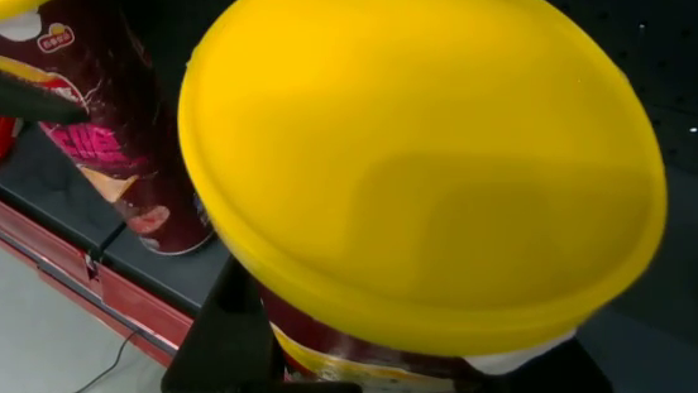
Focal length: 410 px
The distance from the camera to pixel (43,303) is 121.5 cm.
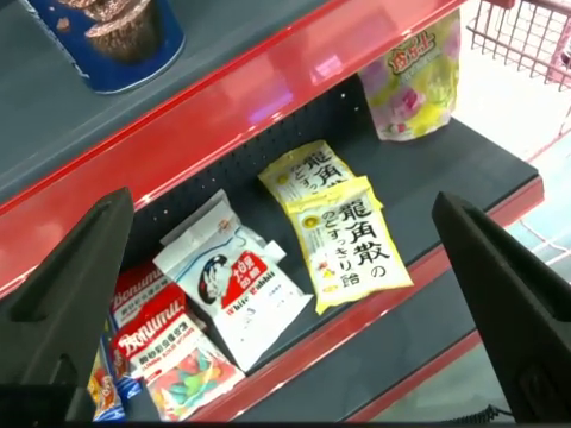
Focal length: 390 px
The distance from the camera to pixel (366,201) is 60.7 cm.
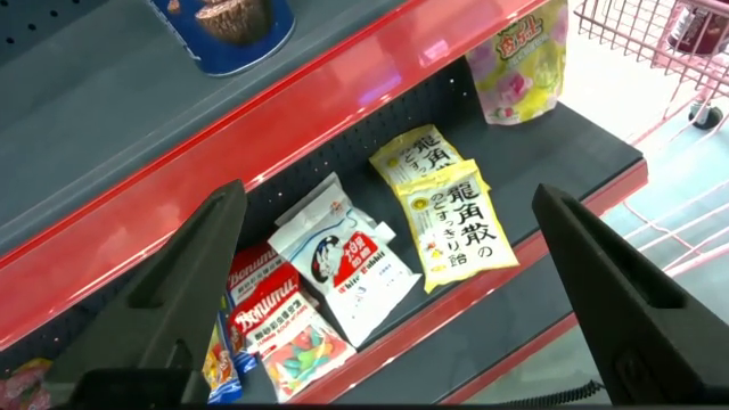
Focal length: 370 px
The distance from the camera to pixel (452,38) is 21.5 cm.
